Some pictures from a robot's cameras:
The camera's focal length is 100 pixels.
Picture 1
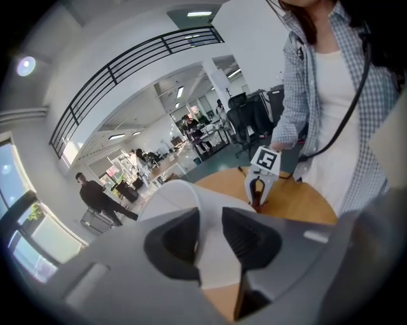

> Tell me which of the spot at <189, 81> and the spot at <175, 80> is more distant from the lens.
My answer is the spot at <189, 81>.
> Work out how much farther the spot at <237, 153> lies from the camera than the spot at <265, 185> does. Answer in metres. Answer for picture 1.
By about 1.71 meters.
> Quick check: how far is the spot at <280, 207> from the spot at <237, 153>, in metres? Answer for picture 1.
Roughly 1.74 meters.
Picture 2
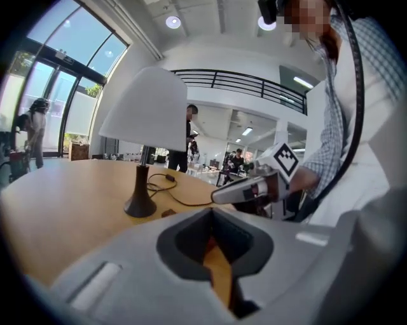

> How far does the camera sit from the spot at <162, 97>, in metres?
Approximately 0.15 meters.
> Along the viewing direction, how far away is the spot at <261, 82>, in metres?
About 2.13 meters from the camera.
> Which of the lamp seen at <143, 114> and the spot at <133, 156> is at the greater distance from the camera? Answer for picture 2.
The spot at <133, 156> is the farther one.
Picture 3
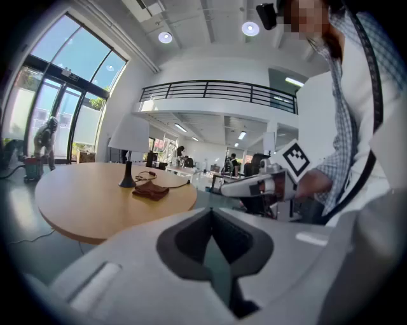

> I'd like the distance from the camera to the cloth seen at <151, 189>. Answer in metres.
That's 0.38 meters.
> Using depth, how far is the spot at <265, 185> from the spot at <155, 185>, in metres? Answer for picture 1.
My estimate is 2.89 meters.
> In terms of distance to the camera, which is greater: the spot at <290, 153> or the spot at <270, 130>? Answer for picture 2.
Probably the spot at <270, 130>.
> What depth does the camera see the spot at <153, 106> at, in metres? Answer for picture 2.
About 0.14 meters from the camera.
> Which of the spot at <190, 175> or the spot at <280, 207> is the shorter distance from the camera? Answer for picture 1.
Looks like the spot at <280, 207>.
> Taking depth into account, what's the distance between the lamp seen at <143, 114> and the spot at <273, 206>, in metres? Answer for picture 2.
Straight line: 0.26 meters.
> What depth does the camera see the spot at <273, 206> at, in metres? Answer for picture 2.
Close to 0.14 meters.
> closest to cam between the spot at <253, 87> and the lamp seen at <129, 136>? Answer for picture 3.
Going with the lamp seen at <129, 136>.
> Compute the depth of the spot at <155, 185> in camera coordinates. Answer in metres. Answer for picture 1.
I'd estimate 2.55 meters.
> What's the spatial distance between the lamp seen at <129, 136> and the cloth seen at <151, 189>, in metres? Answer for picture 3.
approx 0.25 meters
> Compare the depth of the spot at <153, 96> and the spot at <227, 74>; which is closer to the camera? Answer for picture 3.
The spot at <227, 74> is the nearer one.
